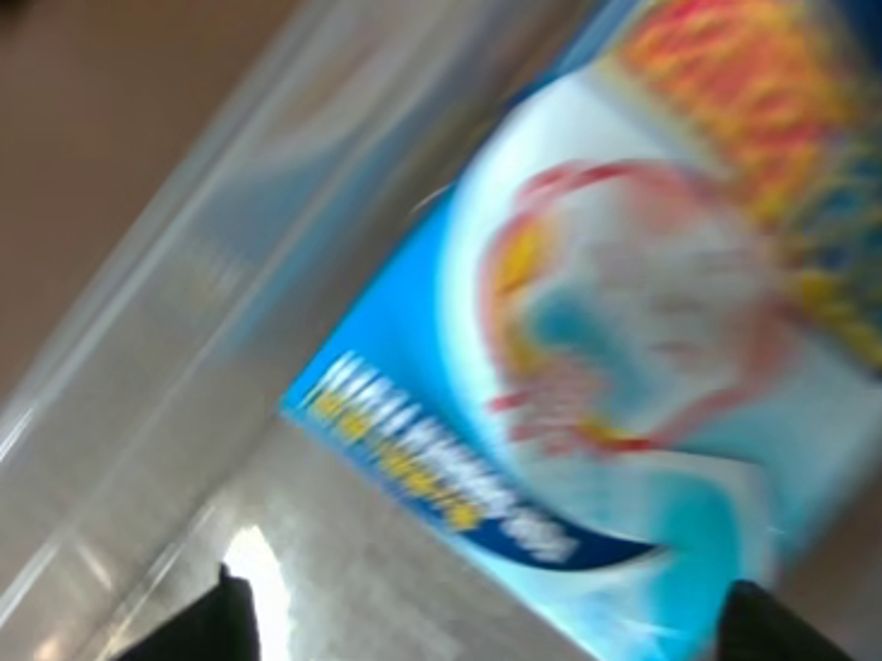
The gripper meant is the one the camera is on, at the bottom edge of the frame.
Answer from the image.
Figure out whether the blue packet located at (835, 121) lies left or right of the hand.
right
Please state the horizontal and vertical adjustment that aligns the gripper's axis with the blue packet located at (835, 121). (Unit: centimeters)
6.9 right, 5.0 up
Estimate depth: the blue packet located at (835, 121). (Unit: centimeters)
15.5
